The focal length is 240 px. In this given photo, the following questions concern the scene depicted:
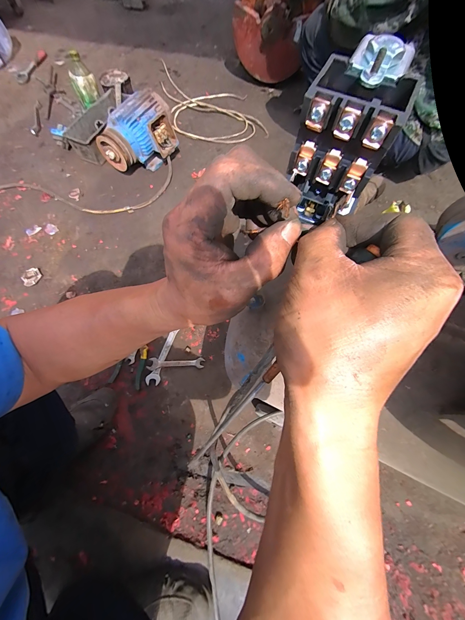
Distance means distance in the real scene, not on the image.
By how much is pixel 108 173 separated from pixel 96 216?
219mm

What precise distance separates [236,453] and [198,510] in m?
0.139

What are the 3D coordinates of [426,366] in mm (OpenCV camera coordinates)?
(221, 64, 271)

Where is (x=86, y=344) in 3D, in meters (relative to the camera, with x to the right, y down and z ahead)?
(-0.147, 0.035, 0.240)

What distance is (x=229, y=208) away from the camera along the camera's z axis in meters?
0.131

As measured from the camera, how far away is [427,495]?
1.879 ft

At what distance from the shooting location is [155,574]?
46.5cm

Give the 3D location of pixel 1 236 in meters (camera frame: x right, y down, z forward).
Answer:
(-0.795, -0.253, 0.822)

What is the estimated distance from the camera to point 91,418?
565mm

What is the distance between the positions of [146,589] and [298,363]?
0.634m

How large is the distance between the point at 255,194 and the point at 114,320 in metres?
0.166

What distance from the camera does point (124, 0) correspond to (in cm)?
138.5

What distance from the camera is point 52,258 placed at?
0.786m

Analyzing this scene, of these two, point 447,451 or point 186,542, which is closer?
point 447,451

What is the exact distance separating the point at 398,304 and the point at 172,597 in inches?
25.93

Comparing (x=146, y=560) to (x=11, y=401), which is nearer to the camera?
(x=11, y=401)

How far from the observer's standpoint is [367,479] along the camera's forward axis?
0.105 metres

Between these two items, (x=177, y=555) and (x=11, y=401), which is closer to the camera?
(x=11, y=401)

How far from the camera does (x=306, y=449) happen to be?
10.8cm

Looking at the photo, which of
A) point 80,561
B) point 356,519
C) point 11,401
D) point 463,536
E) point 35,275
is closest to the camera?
point 356,519

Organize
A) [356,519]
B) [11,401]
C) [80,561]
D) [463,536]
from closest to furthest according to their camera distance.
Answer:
[356,519] → [11,401] → [80,561] → [463,536]

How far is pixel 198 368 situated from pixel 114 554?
1.333 feet

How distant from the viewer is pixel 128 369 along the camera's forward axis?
25.67 inches
